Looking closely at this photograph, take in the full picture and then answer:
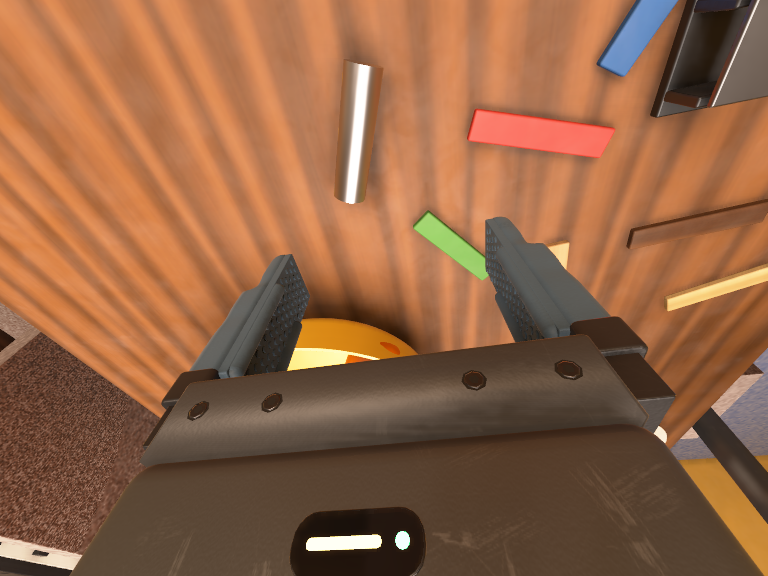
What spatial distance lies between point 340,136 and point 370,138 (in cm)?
2.6

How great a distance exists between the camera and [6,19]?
0.233 meters

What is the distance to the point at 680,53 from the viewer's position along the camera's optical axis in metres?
0.232

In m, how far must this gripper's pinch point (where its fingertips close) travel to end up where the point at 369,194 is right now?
0.188

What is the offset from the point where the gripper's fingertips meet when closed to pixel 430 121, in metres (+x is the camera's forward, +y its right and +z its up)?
(0.121, 0.040, 0.139)

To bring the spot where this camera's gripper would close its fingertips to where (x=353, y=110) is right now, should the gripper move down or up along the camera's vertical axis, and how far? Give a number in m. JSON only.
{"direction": "up", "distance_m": 0.130}

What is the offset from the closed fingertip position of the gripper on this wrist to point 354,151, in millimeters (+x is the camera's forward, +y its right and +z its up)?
(109, -29, 106)

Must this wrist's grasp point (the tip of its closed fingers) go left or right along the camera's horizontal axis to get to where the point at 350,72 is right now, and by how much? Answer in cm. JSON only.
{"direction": "left", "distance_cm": 2.9}

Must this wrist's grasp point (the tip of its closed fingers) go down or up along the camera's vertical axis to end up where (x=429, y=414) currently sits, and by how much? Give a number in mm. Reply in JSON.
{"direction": "down", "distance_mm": 37}

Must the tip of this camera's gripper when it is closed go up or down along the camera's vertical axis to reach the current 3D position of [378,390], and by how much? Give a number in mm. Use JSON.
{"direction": "down", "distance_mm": 35}

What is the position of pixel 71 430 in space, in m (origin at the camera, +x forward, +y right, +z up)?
(0.622, -0.652, -0.297)

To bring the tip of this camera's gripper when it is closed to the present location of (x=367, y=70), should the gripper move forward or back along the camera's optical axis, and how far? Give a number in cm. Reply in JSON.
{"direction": "forward", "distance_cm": 7.2}

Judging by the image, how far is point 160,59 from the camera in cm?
24.8

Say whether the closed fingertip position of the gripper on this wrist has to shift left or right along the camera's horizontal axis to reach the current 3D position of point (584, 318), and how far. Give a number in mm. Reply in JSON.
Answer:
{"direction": "right", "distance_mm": 50}

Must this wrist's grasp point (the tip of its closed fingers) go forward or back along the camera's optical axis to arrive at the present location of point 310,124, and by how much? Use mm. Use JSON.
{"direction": "forward", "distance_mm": 124}

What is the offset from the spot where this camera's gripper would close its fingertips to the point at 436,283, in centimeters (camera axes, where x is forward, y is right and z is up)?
(24.2, 6.7, -0.8)

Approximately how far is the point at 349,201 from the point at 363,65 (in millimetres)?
108

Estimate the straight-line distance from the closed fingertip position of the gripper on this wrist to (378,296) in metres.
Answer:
0.260

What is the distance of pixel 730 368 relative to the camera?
1.649 feet

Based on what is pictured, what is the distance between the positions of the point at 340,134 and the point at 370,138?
0.026 metres
